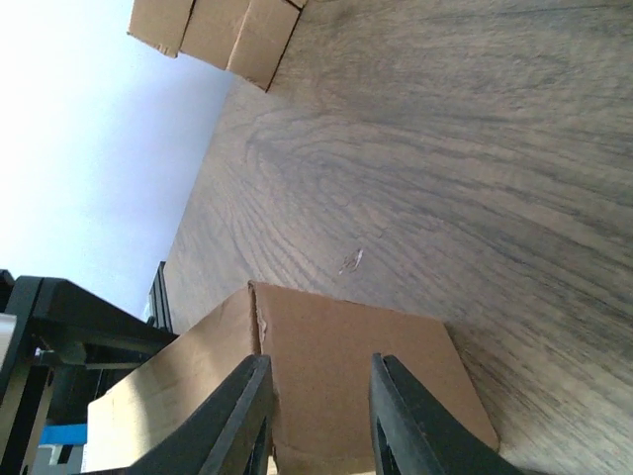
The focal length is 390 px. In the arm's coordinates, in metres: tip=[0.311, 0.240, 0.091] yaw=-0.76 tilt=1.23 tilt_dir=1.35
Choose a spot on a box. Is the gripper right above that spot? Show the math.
Box: at (240, 37)
Where the gripper would land: (507, 399)
Gap right in the picture ≈ -0.180 m
Gap up in the picture ≈ 0.375 m
Picture right, in the arm's axes = (cos(yaw), sin(yaw)) = (cos(-0.76), sin(-0.76)) = (0.725, -0.689)
Picture up, in the arm's axes = (-sin(yaw), cos(yaw)) = (0.689, 0.725)
Move = gap right × picture right + gap up × picture up = -0.180 × (0.725, -0.689) + 0.375 × (0.689, 0.725) = (0.128, 0.396) m
Target = tip + move = (0.311, 0.240) + (0.128, 0.396) = (0.439, 0.636) m
Length of the move = √(0.128² + 0.396²) = 0.416 m
Lined up (within 0.02 m)? 0.416 ≥ 0.02, so no
